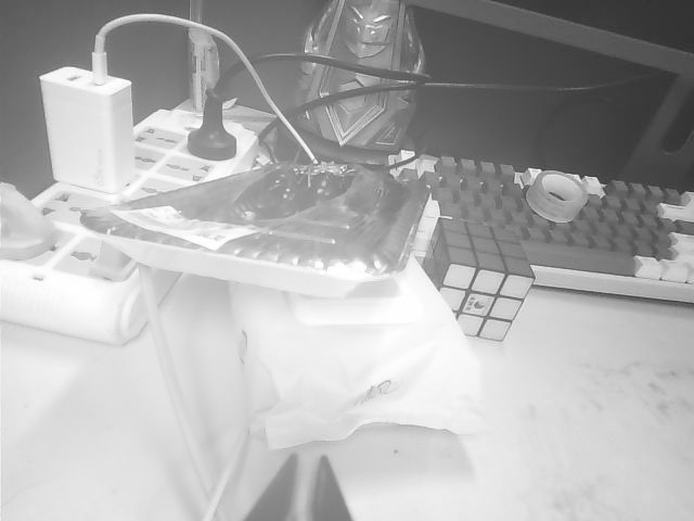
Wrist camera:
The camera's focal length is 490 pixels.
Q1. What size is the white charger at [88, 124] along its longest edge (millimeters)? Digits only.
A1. 74

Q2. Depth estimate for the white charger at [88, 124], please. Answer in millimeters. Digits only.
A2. 306

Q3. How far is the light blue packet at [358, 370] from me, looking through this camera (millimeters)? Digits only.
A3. 229

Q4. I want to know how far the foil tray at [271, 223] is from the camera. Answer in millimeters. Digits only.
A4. 237

